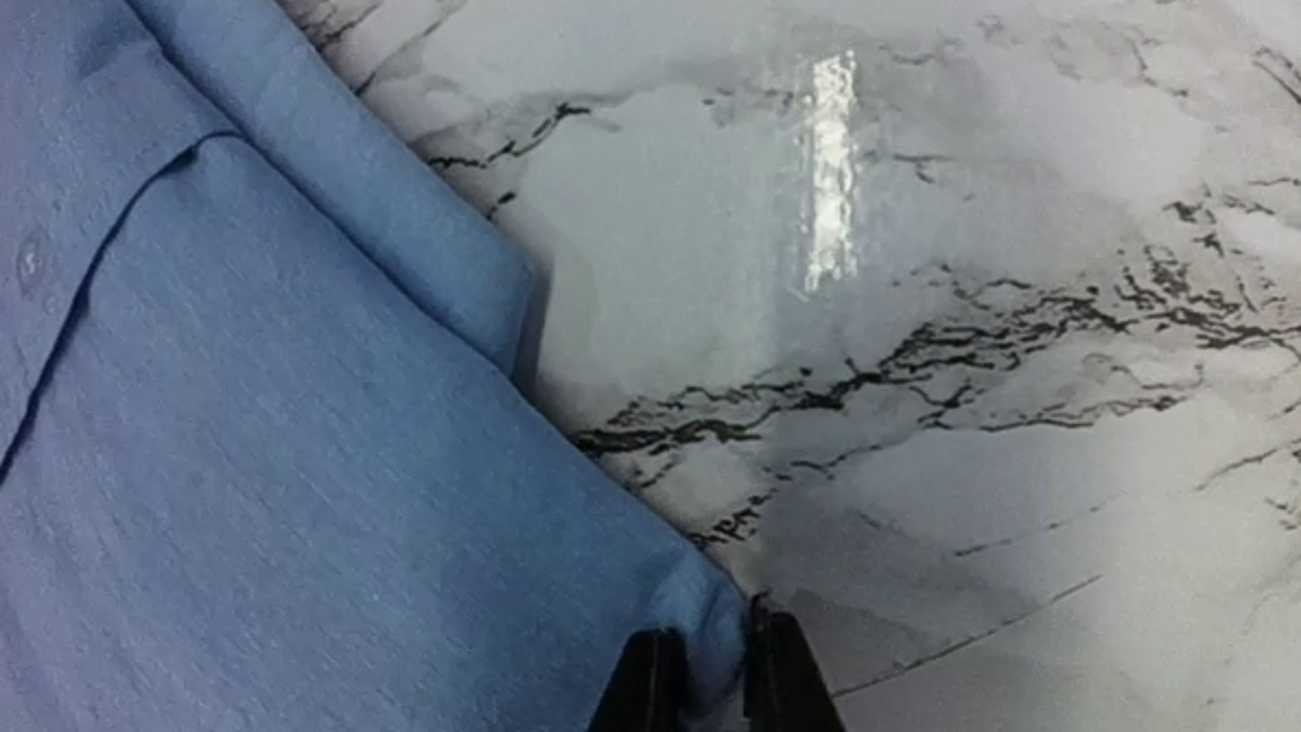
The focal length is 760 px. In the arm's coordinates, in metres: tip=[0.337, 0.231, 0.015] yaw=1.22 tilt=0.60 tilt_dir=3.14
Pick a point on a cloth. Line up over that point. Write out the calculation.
Cloth: at (313, 571)
Going straight down, the gripper lands at: (690, 662)
Offset right in the picture ~ -0.049 m
Offset up in the picture ~ 0.013 m
Picture right, in the arm's axes = (cos(yaw), sin(yaw)) = (cos(1.22), sin(1.22)) = (0.344, 0.939)
Picture up, in the arm's axes = (-sin(yaw), cos(yaw)) = (-0.939, 0.344)
Move = offset right * picture right + offset up * picture up = -0.049 * (0.344, 0.939) + 0.013 * (-0.939, 0.344) = (-0.029, -0.042) m
New position = tip + move = (0.337, 0.231) + (-0.029, -0.042) = (0.308, 0.189) m
Length of the move = sqrt((-0.029)**2 + (-0.042)**2) = 0.051 m
Lined up before the move (within 0.02 m)? 0.051 >= 0.02, so no
